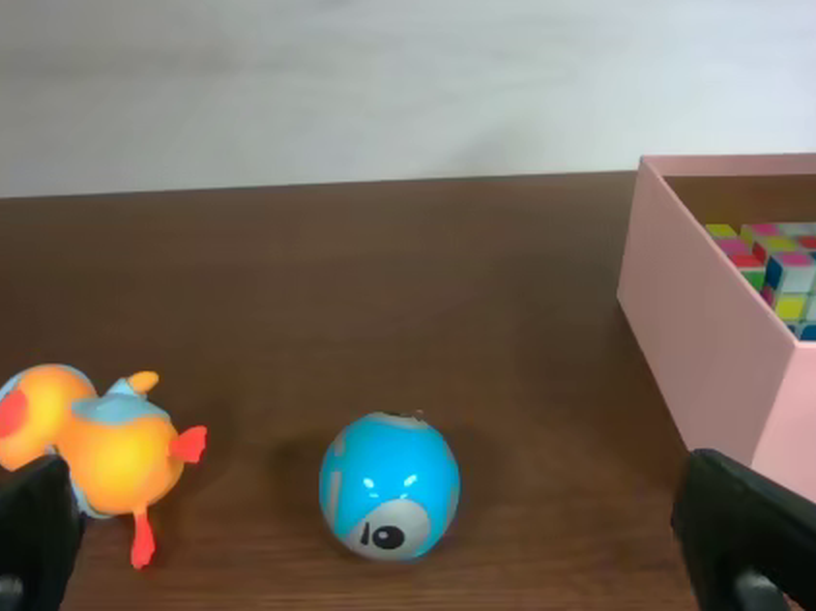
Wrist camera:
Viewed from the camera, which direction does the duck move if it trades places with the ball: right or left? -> Right.
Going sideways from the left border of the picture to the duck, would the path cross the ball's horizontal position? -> No.
